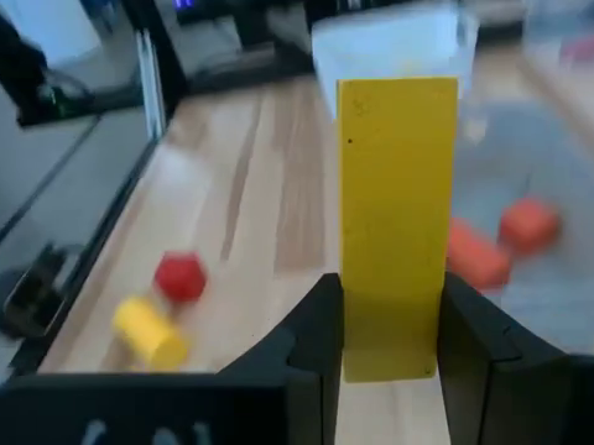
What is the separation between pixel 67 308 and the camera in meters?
0.371

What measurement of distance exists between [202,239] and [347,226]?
331mm

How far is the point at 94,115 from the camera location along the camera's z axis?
2.313ft

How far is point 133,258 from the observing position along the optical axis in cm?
40.4

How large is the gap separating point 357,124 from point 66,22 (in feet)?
14.139

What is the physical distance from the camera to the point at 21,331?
13.15 inches

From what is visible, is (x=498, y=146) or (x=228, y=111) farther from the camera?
(x=228, y=111)

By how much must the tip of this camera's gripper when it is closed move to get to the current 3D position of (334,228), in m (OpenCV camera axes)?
(0.014, -0.014, 0.265)

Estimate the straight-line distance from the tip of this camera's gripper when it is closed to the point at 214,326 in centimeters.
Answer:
23.8

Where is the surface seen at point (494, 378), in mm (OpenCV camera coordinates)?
(29, 23, 56)

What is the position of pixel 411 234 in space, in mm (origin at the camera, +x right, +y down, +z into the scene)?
(26, 3, 87)

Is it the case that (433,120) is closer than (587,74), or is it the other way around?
(433,120)

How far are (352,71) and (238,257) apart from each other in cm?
35.0

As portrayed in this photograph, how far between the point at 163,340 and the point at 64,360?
0.103 metres

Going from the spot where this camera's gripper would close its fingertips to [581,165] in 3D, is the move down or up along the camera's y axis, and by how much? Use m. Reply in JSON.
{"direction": "up", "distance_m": 0.058}

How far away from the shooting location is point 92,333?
34.6 cm

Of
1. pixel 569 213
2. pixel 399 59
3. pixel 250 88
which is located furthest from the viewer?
pixel 250 88

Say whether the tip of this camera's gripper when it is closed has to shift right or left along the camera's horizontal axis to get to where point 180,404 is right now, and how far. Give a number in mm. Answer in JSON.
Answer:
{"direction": "left", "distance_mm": 32}

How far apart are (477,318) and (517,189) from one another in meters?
0.321

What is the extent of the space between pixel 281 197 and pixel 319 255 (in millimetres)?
99

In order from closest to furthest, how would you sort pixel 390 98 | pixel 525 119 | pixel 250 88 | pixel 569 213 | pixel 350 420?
pixel 390 98
pixel 350 420
pixel 569 213
pixel 525 119
pixel 250 88

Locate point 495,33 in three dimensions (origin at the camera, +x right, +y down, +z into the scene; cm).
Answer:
(30.4, -29.0, 58.3)

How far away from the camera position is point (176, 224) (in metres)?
0.431

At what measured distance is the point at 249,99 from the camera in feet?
2.042

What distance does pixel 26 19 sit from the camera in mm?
3516

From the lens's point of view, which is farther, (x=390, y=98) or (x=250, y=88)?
(x=250, y=88)

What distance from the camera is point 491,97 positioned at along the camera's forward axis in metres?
0.480
